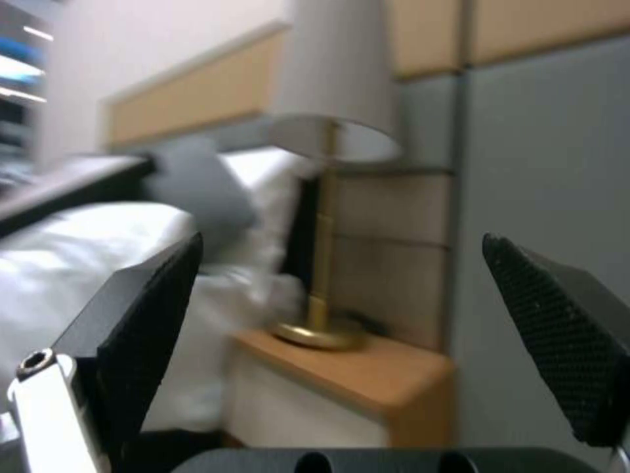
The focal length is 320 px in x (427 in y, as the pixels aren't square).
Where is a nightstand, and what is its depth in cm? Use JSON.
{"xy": [386, 395], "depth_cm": 46.6}
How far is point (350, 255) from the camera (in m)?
0.835
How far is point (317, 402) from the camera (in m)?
0.489
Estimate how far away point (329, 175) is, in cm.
69.1
